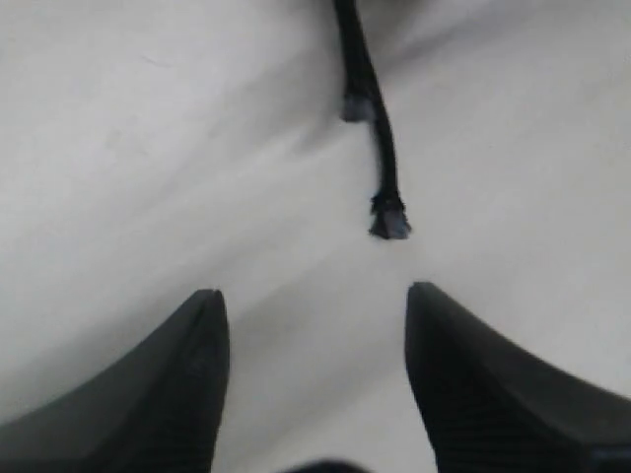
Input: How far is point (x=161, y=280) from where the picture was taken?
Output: about 19.8 centimeters
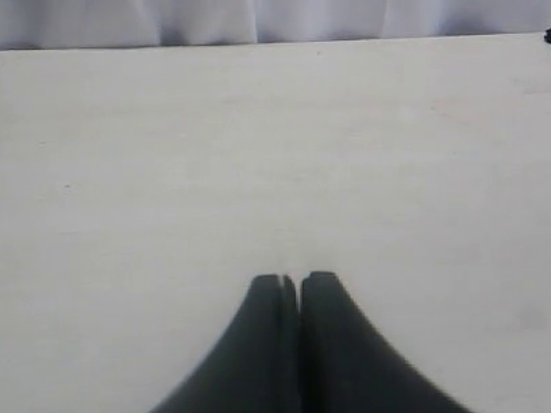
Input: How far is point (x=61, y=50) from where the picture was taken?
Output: about 64.9 centimeters
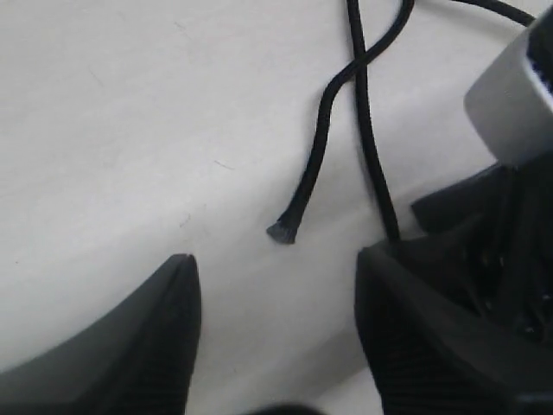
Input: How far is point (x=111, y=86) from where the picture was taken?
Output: about 22.0 centimeters
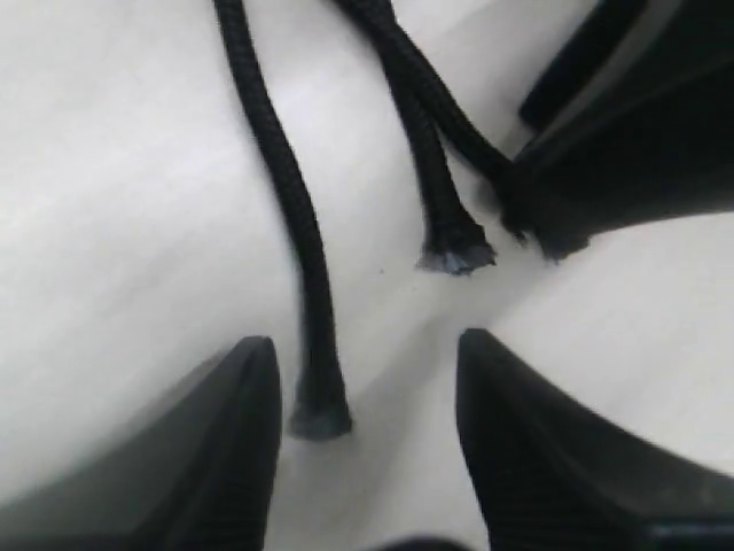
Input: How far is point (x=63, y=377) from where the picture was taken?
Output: about 12.2 centimeters
